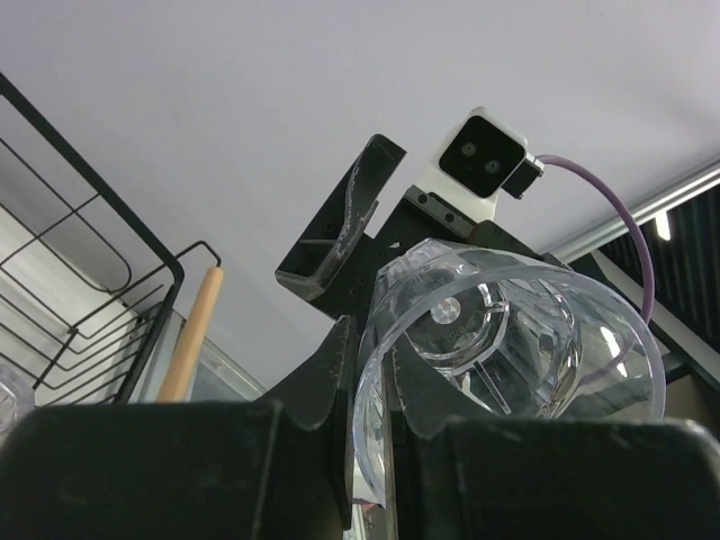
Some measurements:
distance camera the surface at (78, 365)
=> Close to 46.7 cm.
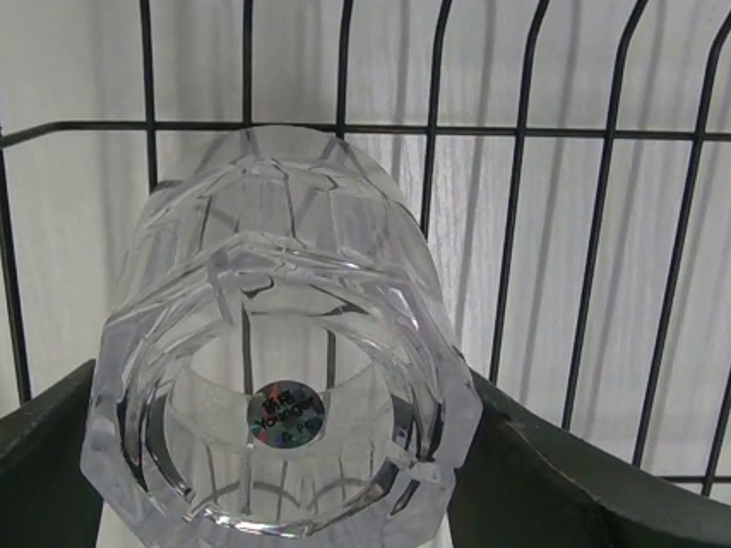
distance camera the surface at (88, 468)
=> Close to 10.0 cm.
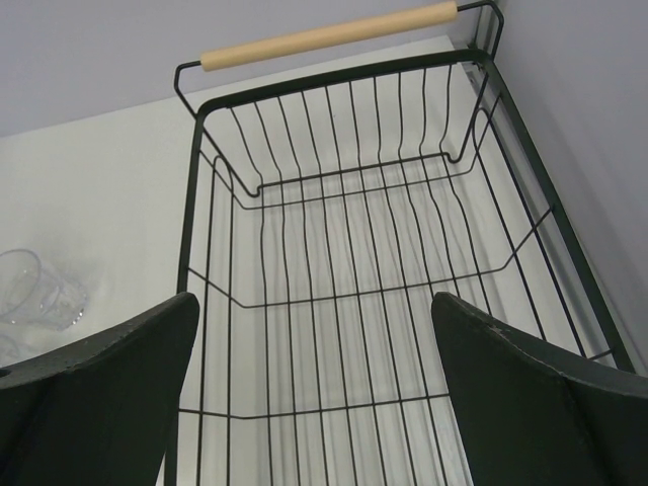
distance camera the surface at (16, 412)
=> Close to 6.4 cm.
